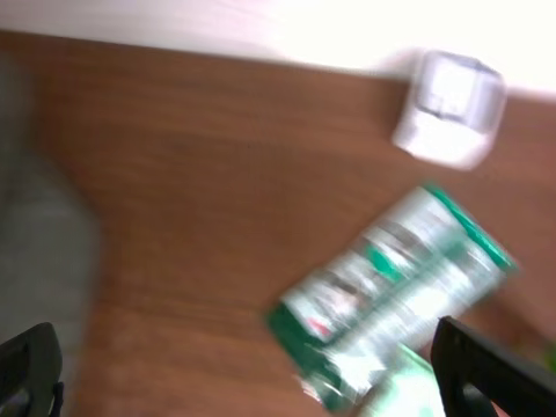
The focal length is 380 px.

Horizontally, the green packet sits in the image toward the right.
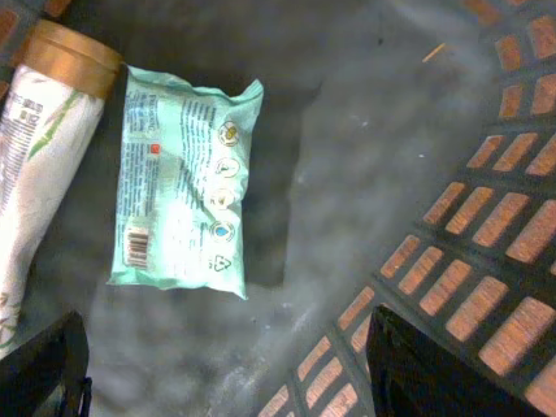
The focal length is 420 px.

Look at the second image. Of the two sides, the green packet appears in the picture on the left.
